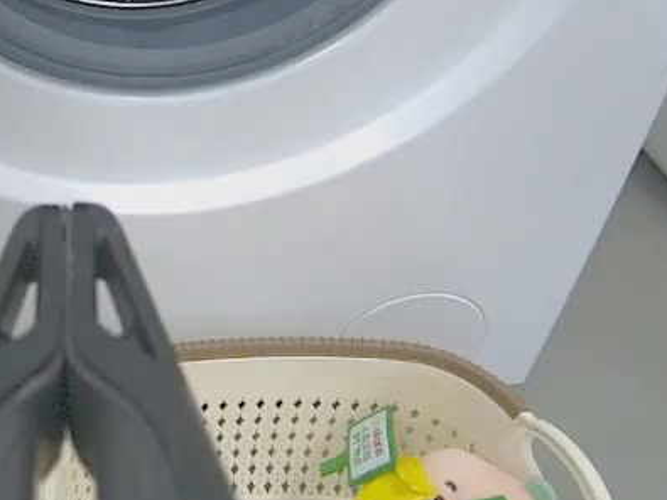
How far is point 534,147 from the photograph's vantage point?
22.04 inches

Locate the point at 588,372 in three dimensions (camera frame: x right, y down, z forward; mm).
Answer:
(208, 103, 807)

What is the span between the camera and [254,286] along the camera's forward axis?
578 millimetres

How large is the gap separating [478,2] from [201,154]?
18.0 centimetres

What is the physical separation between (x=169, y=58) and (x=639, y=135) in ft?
0.979

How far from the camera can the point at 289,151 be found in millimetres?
527

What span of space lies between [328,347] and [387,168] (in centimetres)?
12.3

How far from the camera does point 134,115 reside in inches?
18.91

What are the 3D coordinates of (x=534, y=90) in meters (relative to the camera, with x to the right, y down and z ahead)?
(0.112, -0.094, 0.527)

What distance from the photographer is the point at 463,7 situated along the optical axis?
1.633 ft

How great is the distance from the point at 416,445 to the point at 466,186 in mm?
172

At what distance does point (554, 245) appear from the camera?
630mm

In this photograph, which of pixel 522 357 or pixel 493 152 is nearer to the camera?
pixel 493 152

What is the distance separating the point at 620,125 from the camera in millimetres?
567

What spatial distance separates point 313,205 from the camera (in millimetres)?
542

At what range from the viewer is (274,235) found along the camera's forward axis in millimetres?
550

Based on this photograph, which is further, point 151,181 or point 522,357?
point 522,357

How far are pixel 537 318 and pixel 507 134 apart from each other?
186 millimetres

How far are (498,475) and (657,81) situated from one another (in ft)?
0.821

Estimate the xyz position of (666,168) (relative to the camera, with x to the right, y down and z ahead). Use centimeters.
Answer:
(34.7, -9.2, 102.2)
